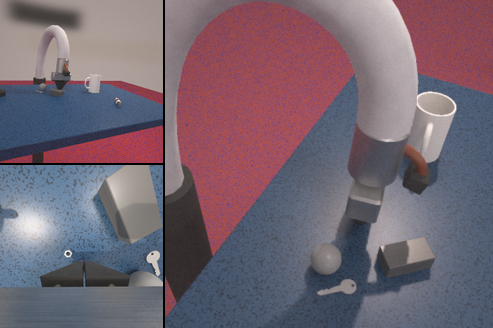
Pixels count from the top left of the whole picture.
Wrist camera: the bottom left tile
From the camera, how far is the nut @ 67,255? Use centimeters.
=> Relative to the camera, the nut @ 67,255 sits at a depth of 10.0 cm.
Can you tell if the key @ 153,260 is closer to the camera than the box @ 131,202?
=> no
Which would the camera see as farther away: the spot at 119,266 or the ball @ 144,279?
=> Depth comparison of the spot at 119,266 and the ball @ 144,279: the farther is the spot at 119,266.
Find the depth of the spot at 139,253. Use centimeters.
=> Measured from the camera, the spot at 139,253 is 10.6 cm away.
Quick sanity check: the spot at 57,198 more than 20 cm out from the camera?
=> no
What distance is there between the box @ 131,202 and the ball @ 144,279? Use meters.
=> The 3D distance between the box @ 131,202 and the ball @ 144,279 comes to 0.093 m.
